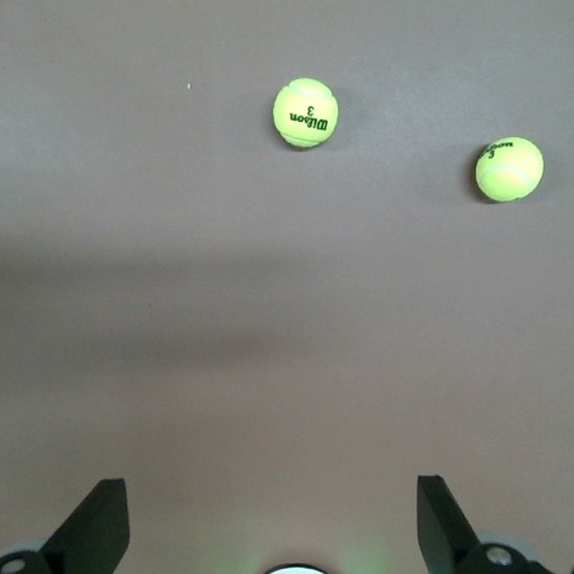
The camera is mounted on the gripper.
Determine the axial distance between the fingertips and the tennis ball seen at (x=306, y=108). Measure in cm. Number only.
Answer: 36.0
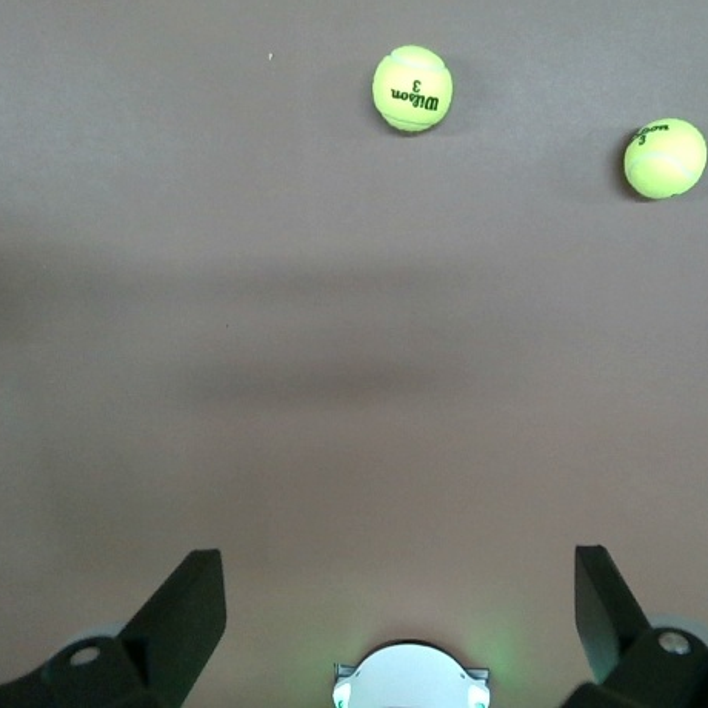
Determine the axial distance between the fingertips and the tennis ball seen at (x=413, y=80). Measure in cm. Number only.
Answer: 35.1
